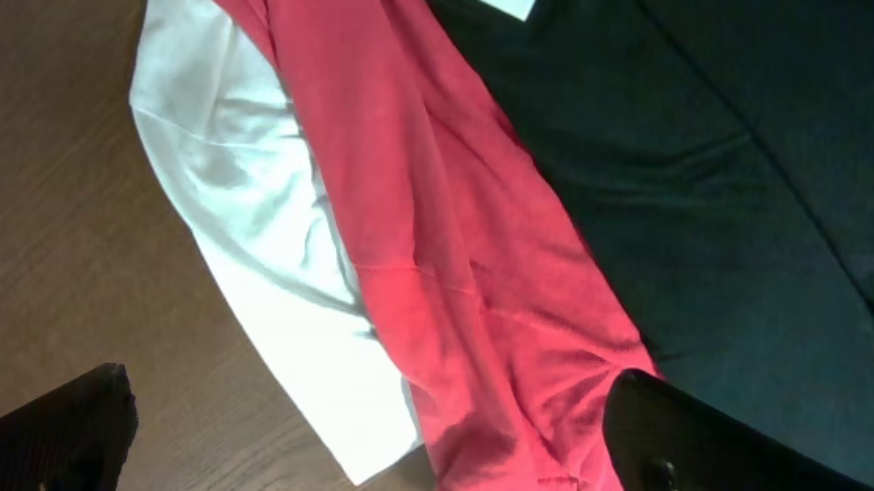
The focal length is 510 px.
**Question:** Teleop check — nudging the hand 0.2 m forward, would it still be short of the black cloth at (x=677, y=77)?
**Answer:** No.

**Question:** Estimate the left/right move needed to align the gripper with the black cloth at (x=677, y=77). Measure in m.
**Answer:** Right: 0.121 m.

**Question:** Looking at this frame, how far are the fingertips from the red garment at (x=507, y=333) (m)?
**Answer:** Approx. 0.147 m.

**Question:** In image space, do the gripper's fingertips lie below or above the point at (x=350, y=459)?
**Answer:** Above.

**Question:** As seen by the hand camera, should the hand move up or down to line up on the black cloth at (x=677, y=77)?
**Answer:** Up.

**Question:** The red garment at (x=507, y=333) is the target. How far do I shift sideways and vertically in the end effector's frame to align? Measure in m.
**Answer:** Right: 0.061 m / down: 0.074 m.

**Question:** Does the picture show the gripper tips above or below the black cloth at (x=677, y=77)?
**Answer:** Below.

